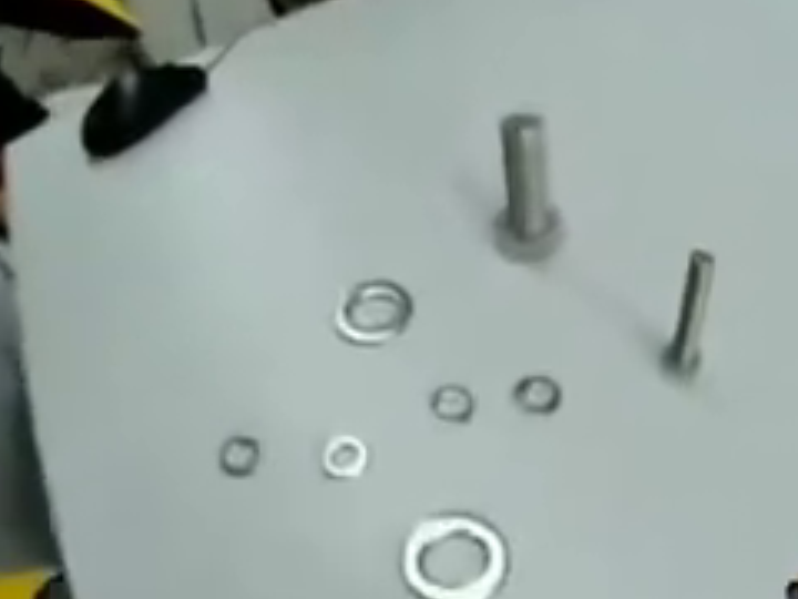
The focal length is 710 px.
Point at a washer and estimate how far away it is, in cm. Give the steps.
Position in the image: (453, 524)
Endpoints: (403, 560), (507, 560)
Size in pixels = 507 - 403 = 104 px
Actual size ≈ 3.5 cm
Depth = focal length * actual size / size in pixels = 710 * 3.5 / 104 = 23.9 cm
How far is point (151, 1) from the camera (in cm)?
190.2
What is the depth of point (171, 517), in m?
0.253
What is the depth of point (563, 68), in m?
0.444
